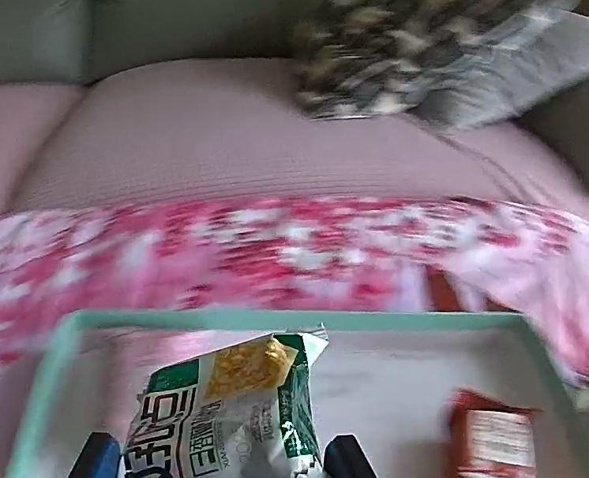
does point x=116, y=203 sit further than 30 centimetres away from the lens yes
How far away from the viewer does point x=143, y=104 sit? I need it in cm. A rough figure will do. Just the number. 64
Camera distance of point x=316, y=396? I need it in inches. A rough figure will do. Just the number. 10
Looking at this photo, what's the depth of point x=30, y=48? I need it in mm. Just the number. 839
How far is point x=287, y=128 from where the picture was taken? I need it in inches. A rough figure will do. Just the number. 22
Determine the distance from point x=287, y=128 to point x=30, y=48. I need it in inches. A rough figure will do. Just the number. 25
